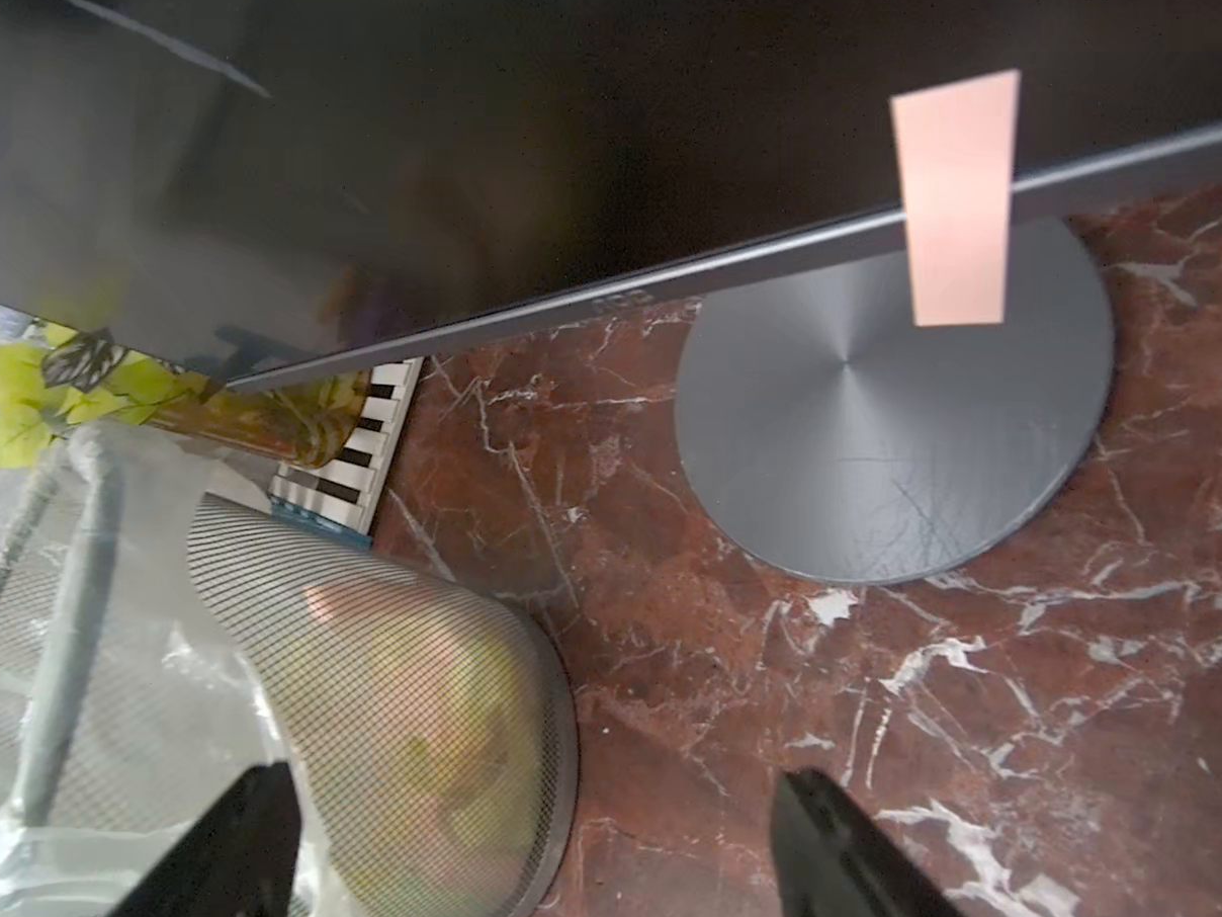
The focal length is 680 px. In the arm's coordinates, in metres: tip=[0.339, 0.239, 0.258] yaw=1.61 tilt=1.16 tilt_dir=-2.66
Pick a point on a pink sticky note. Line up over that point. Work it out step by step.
Pink sticky note: pixel (958, 118)
Where the gripper would land: (1015, 813)
Gap right in the image ≈ 0.071 m (measured in the arm's xy plane; from this camera angle, the point appears left of the landing spot)
Gap up in the image ≈ 0.106 m
Image right, in the arm's axes = (cos(yaw), sin(yaw)) = (cos(1.61), sin(1.61)) = (-0.039, 0.999)
Image up, in the arm's axes = (-sin(yaw), cos(yaw)) = (-0.999, -0.039)
Move = gap right * image right + gap up * image up = 0.071 * (-0.039, 0.999) + 0.106 * (-0.999, -0.039) = (-0.109, 0.067) m
Target = tip + move = (0.339, 0.239) + (-0.109, 0.067) = (0.230, 0.306) m
Distance to move = sqrt((-0.109)^2 + 0.067^2) = 0.128 m
Lined up already (within 0.02 m)? 0.128 >= 0.02, so no
